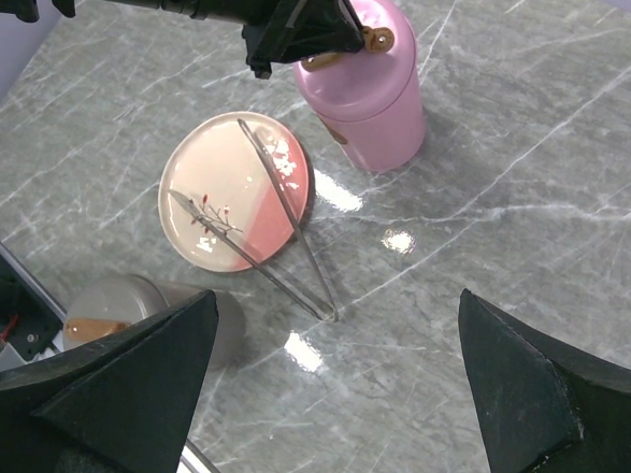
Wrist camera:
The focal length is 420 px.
how far to the grey container @ (116, 311) from the fingertips 298mm.
